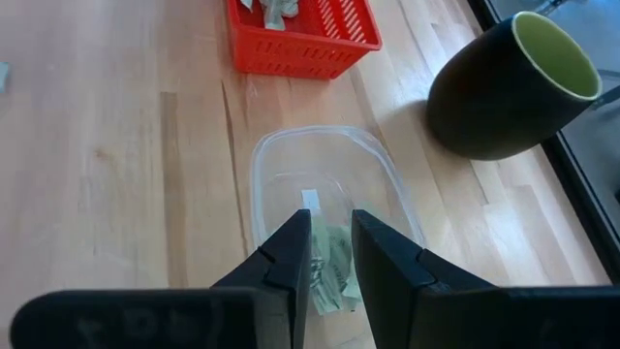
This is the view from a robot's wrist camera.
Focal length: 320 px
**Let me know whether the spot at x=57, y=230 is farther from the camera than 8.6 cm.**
yes

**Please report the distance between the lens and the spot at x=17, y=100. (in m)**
roughly 0.182 m

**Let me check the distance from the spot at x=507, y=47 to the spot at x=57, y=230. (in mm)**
roughly 303 mm

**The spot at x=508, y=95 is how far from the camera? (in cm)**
roughly 22.7 cm

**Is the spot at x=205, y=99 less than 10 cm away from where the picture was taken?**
no

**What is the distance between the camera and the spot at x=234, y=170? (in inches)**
roughly 8.5 in

